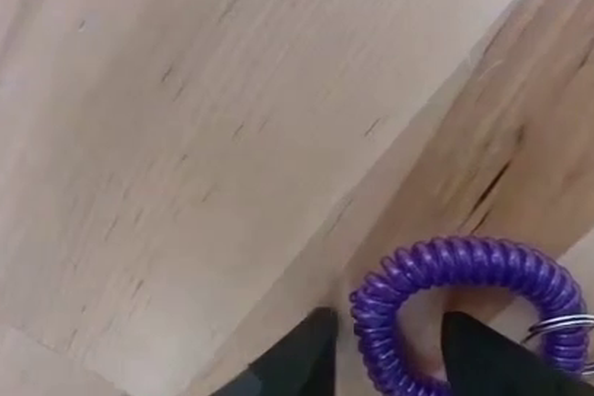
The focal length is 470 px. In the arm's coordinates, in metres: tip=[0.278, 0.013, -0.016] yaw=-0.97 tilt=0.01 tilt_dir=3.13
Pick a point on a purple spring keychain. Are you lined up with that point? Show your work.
Purple spring keychain: pixel (470, 258)
Where the gripper would land: (401, 334)
Error right in the image ≈ 0.011 m
Error up in the image ≈ 0.024 m
Image right, in the arm's axes = (cos(yaw), sin(yaw)) = (cos(-0.97), sin(-0.97)) = (0.565, -0.825)
Image up, in the arm's axes = (-sin(yaw), cos(yaw)) = (0.825, 0.565)
Move = error right × image right + error up × image up = 0.011 × (0.565, -0.825) + 0.024 × (0.825, 0.565) = (0.026, 0.004) m
Target = tip + move = (0.278, 0.013) + (0.026, 0.004) = (0.304, 0.017) m
Distance to move = √(0.026² + 0.004²) = 0.026 m
Lined up (within 0.02 m)? 0.026 ≥ 0.02, so no
